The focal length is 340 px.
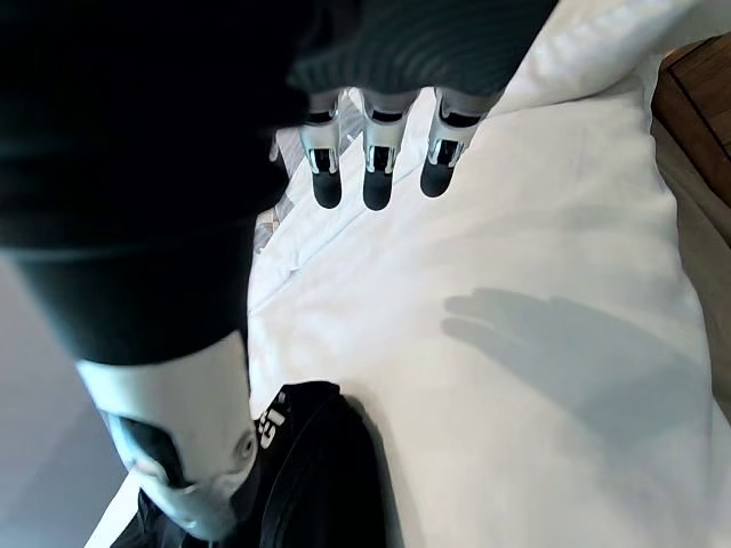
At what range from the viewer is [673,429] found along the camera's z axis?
16.7cm

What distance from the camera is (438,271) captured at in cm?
28.2

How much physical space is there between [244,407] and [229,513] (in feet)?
0.104

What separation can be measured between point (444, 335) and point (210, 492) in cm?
19.0

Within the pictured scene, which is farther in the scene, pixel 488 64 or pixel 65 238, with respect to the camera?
pixel 488 64

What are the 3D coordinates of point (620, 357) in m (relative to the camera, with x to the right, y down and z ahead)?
(0.142, 0.038, 0.185)

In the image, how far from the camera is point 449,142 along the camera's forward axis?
0.450 feet

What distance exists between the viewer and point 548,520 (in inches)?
6.39

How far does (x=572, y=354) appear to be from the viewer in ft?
0.639

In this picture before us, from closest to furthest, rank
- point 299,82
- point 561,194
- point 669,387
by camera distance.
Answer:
point 299,82 < point 669,387 < point 561,194

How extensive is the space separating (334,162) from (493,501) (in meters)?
0.191

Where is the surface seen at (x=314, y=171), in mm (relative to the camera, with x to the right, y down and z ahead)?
(-21, -59, 174)

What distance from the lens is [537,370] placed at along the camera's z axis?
200 mm

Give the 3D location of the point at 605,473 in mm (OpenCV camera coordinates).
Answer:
(120, 89, 165)

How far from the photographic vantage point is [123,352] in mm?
60

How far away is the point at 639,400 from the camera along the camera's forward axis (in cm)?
17.5

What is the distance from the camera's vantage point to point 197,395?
7.0 cm

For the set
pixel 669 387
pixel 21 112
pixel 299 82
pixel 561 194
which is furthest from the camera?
pixel 561 194

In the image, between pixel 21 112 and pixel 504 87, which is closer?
pixel 21 112

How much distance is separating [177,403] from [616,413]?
0.670 ft

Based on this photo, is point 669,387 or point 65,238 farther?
point 669,387

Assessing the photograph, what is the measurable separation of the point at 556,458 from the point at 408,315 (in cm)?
13.5

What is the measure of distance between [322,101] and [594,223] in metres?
0.200
